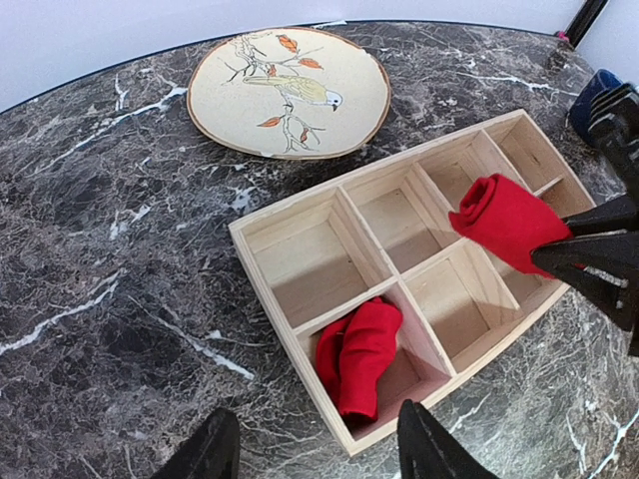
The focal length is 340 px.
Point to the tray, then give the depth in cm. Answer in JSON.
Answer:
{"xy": [269, 289], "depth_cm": 20.0}

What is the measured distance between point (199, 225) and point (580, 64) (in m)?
0.726

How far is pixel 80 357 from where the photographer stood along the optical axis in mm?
218

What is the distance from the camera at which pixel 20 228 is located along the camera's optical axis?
0.833 feet

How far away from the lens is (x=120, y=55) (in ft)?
1.173

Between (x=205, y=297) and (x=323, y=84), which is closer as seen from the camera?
(x=205, y=297)

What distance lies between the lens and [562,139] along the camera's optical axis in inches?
14.05

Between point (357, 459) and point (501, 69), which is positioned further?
point (501, 69)

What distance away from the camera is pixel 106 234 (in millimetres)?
260

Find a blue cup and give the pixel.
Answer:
(598,86)

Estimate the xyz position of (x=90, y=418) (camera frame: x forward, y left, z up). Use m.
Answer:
(0.201, 0.169, -0.137)

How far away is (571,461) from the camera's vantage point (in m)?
0.205

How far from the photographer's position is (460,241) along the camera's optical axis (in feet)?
0.771

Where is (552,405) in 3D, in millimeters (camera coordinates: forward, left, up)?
(227, -214, -146)

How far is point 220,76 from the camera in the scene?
32.0 cm

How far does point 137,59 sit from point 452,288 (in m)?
0.458

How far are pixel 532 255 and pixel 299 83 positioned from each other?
27.0cm

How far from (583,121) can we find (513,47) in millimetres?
182

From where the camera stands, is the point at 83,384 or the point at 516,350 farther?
the point at 516,350
